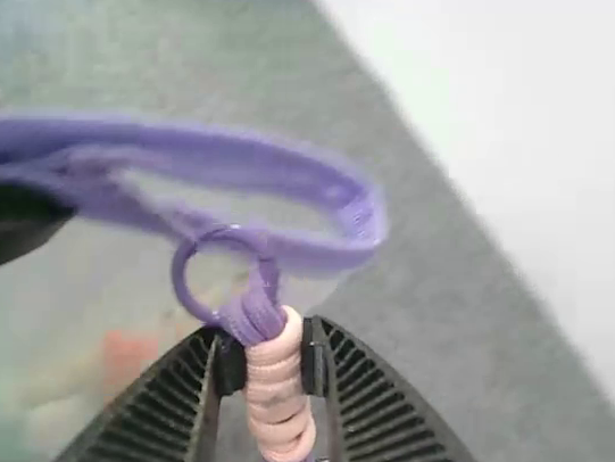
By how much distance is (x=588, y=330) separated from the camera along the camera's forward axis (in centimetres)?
44.5

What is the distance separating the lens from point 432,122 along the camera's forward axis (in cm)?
51.6

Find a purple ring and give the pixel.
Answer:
(219, 265)

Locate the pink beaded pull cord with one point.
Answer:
(277, 397)

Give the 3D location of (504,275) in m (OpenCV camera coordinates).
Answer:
(0.165, 0.038, 0.430)

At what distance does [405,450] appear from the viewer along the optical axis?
0.08 metres

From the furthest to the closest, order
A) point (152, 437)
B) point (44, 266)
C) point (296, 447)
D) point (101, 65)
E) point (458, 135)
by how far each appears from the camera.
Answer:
point (458, 135) > point (101, 65) > point (44, 266) > point (296, 447) > point (152, 437)

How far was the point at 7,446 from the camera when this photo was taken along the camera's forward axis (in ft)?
0.84

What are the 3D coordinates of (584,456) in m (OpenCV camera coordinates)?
(0.203, 0.165, 0.374)

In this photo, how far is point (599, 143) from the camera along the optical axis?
414 millimetres

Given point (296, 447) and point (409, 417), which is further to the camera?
point (296, 447)

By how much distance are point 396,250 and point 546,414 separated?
16.3cm

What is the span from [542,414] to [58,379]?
32.8cm

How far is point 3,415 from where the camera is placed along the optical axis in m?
0.26

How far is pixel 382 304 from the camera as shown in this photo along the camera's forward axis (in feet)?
1.23

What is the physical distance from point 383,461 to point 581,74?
419 mm

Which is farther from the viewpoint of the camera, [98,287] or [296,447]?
[98,287]

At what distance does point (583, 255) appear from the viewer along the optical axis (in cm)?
45.3

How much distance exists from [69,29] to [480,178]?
0.38m
